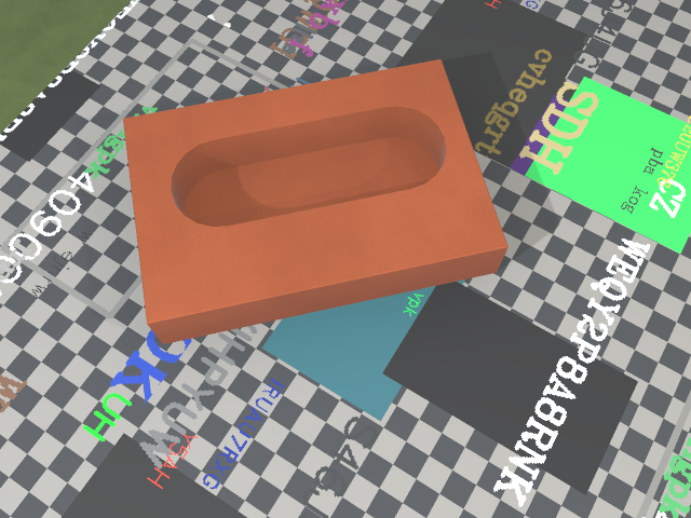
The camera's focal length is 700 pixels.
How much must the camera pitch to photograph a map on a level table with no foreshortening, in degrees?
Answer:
24°.
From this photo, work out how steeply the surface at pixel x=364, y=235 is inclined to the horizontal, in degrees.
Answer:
0°.
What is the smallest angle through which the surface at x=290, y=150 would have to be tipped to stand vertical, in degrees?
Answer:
1°.
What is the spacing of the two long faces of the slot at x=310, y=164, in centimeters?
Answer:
4 cm.
